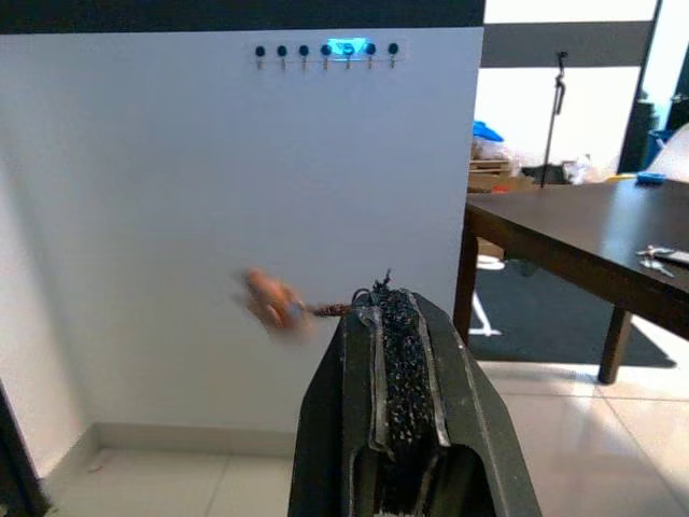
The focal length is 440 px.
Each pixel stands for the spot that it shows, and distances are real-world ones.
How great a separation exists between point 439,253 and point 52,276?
830 mm

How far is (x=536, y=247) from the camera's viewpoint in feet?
2.56

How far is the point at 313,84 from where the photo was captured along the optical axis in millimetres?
786

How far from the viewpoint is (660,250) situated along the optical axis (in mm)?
661

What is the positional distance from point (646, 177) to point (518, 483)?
1305 millimetres

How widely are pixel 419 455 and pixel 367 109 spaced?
2.585 ft

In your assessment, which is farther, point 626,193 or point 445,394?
point 626,193

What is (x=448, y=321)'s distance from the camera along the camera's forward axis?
0.09m

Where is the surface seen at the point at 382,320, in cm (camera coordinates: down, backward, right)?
(1.3, -8.4, 0.7)

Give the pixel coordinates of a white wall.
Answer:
[216, 217]

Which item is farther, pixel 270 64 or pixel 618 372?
pixel 618 372

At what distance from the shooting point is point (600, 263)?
65.4cm

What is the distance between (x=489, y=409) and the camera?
0.07 meters

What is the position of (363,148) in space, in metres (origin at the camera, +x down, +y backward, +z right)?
(-0.195, -0.823, 0.034)

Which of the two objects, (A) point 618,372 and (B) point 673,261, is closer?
(B) point 673,261

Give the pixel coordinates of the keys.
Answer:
(271, 302)

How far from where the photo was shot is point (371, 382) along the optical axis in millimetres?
73

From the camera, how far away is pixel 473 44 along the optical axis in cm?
76.0

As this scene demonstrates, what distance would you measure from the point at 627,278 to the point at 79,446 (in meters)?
1.20
